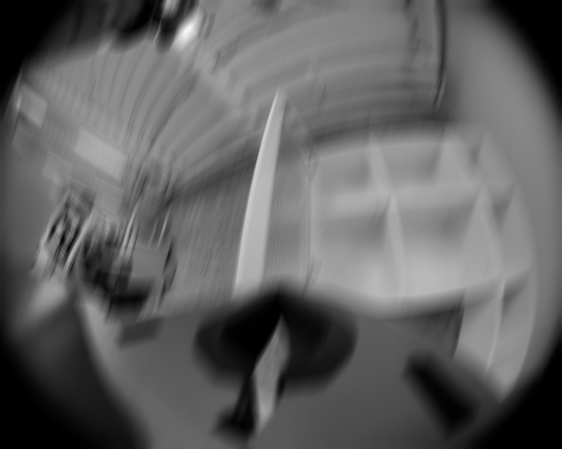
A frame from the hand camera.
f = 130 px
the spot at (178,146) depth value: 1.7 m
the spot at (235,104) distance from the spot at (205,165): 0.9 m
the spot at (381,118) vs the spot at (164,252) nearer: the spot at (381,118)
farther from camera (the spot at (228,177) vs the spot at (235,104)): the spot at (228,177)
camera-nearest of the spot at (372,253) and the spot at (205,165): the spot at (372,253)
